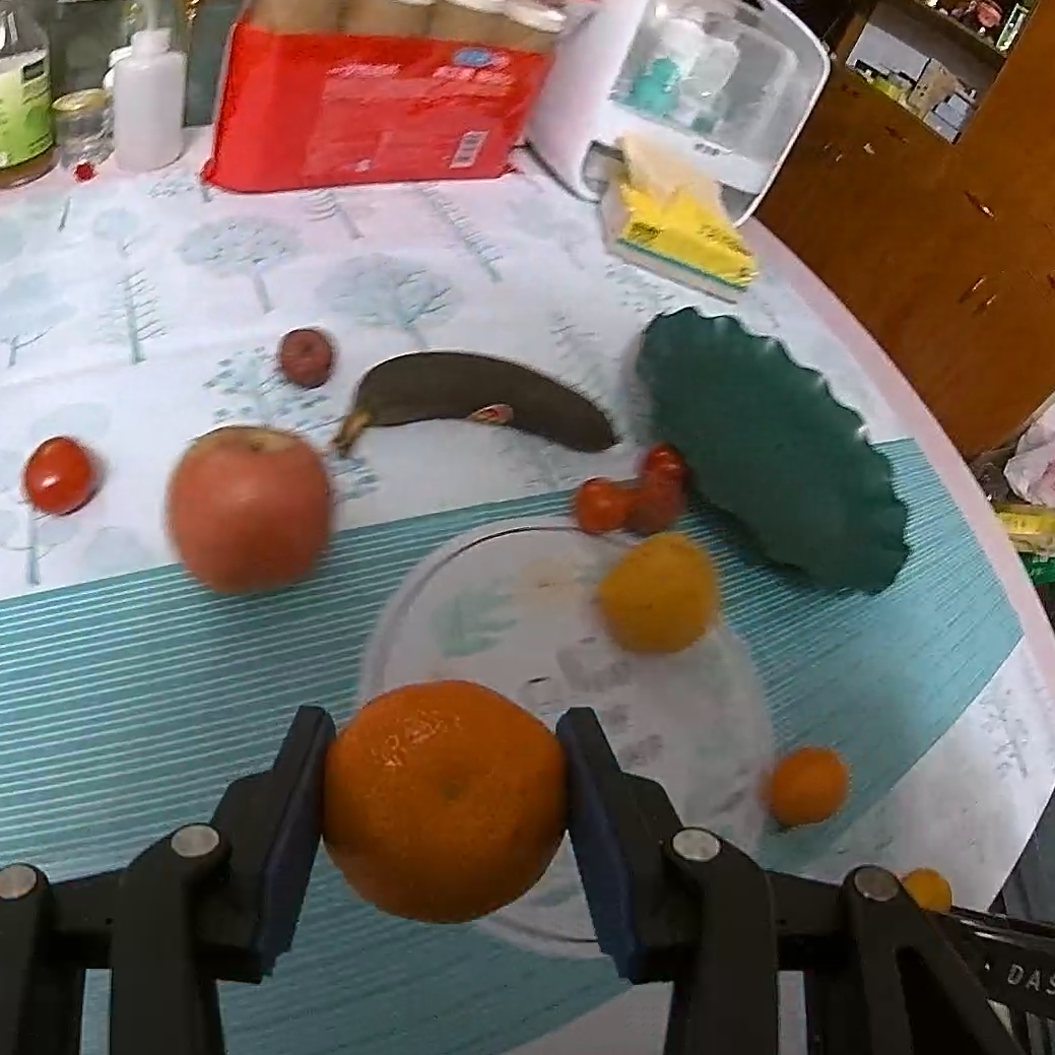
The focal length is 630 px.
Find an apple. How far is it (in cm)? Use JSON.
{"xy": [250, 491], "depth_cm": 21.2}
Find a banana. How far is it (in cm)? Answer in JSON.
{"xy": [419, 386], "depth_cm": 30.1}
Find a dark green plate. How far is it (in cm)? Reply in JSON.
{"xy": [770, 446], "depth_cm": 38.0}
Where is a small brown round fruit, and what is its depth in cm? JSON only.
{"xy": [307, 354], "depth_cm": 29.6}
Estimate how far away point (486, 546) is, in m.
0.291
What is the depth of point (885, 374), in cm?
54.0
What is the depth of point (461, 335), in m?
0.368
